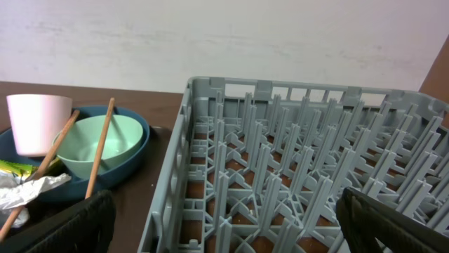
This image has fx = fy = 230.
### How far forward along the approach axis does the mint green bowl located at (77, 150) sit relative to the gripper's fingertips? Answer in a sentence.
The fingertips would come level with the mint green bowl located at (77, 150) after a forward move of 22.7 centimetres.

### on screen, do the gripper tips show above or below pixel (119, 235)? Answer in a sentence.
The gripper tips appear above pixel (119, 235) in the 2D image.

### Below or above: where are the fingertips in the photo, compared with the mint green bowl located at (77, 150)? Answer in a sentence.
In the photo, the fingertips are below the mint green bowl located at (77, 150).

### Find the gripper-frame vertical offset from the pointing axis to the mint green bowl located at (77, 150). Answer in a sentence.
The up/down move of the end effector in its own frame that lines it up with the mint green bowl located at (77, 150) is 10.8 centimetres down.

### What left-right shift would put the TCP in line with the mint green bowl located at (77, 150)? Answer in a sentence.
Seen from the wrist camera, the mint green bowl located at (77, 150) is offset from the fingertips by 22.5 centimetres left.

